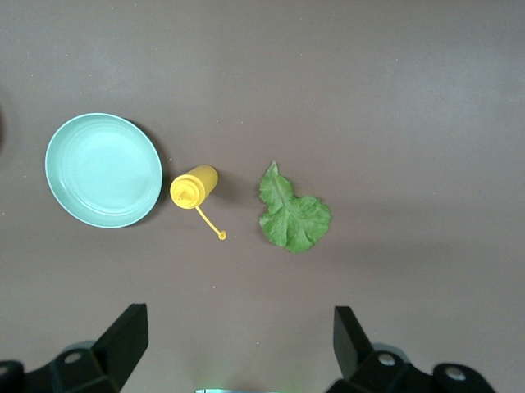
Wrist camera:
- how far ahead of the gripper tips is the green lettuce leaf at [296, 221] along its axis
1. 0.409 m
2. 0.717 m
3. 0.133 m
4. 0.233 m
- 1
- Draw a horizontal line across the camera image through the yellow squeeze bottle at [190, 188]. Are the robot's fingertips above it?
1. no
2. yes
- 1
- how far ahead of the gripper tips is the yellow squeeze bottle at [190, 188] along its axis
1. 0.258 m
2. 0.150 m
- 1
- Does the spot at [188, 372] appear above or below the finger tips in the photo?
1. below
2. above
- 1
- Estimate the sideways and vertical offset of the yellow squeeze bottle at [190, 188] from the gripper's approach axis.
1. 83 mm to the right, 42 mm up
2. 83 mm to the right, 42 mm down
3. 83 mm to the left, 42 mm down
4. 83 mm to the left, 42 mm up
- 4
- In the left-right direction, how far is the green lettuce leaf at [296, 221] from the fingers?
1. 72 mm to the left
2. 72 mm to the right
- 2
